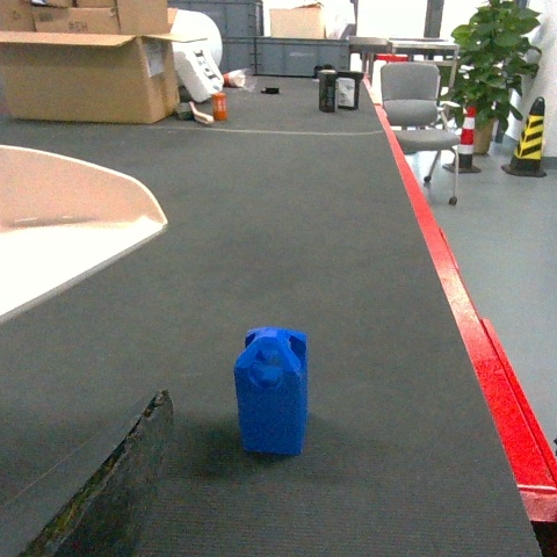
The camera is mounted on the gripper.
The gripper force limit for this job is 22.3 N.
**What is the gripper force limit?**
The gripper force limit is 22.3 N.

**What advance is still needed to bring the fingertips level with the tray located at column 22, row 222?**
Around 25.5cm

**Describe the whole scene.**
A small blue object stands on a long dark work surface with a red edge. Cardboard boxes and assorted items sit toward the back, with a pale curved object at the left. Beyond the surface on the right are a grey chair, a leafy plant and striped safety posts.

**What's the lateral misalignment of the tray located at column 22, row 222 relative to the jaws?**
Left: 24.6cm

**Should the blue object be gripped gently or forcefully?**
Gently

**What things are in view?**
Blue object, cardboard boxes, chair, plant, safety posts, bins

